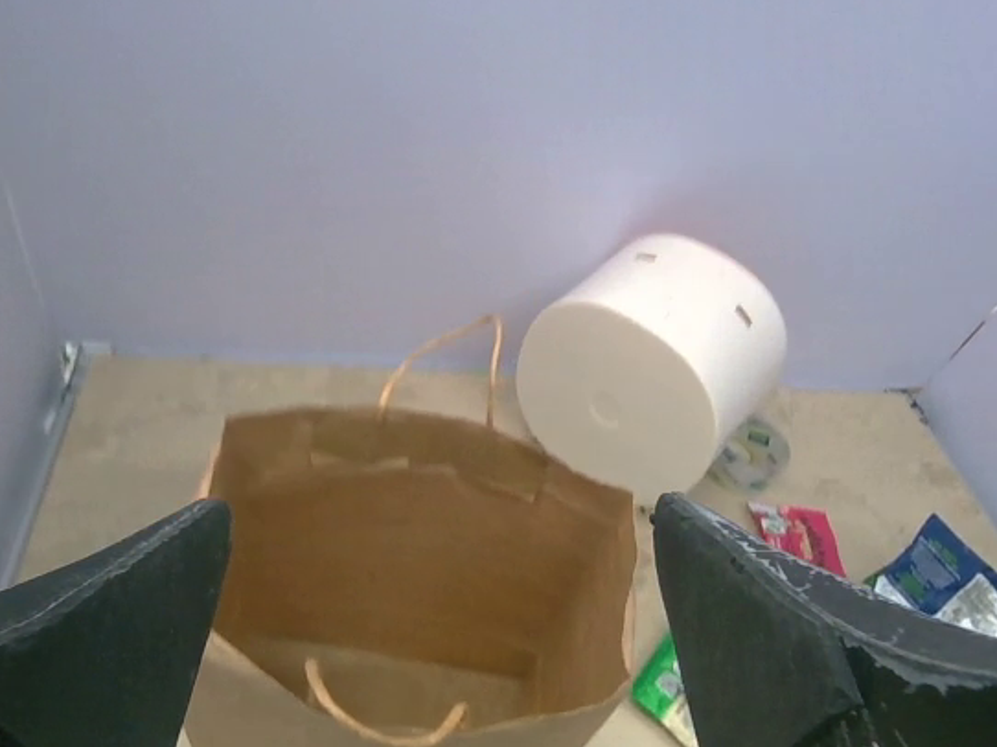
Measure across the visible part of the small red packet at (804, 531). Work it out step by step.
Actual span ≈ 10.5 cm
Opposite edges: (749, 507), (835, 545)
Span in pixels = √((835 - 749)² + (545 - 507)²) = 94 px
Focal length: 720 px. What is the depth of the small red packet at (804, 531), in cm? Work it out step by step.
Depth = focal length · actual span / span in pixels = 720 · 10.5 / 94 = 80.4 cm
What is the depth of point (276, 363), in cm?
86.0
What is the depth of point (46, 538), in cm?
66.2
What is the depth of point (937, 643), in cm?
7.1
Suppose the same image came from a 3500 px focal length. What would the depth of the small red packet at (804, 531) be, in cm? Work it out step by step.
Depth = focal length · actual span / span in pixels = 3500 · 10.5 / 94 = 391.0 cm
